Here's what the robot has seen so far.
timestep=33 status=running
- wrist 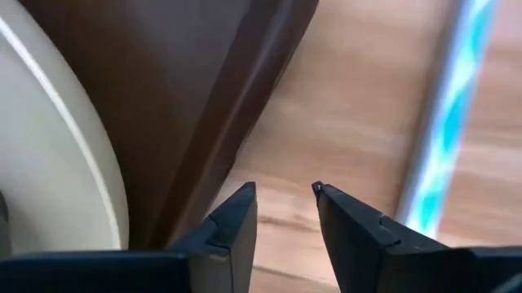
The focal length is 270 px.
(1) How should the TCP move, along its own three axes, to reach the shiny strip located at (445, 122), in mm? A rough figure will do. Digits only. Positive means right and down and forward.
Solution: 59, -29, 4
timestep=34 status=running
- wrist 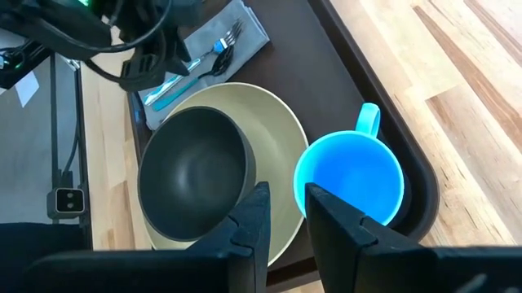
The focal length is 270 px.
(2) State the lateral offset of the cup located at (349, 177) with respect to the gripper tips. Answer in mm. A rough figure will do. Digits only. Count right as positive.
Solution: 73
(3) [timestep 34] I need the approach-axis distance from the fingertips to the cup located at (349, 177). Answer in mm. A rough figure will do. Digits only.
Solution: 143
